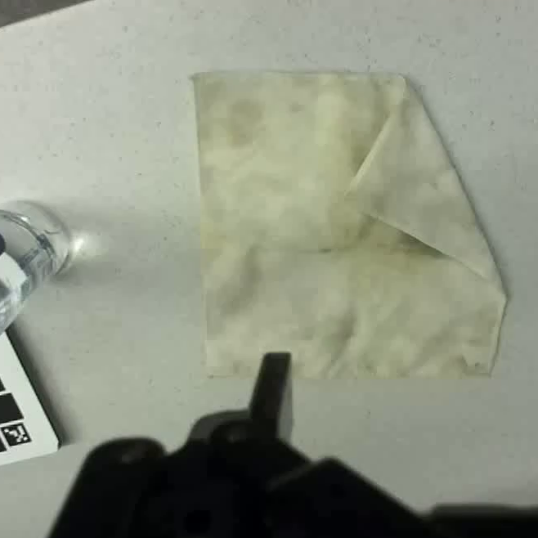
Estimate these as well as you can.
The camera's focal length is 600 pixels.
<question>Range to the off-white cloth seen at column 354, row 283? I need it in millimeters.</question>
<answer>approximately 556 mm</answer>
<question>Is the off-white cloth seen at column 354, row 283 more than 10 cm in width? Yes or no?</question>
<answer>yes</answer>
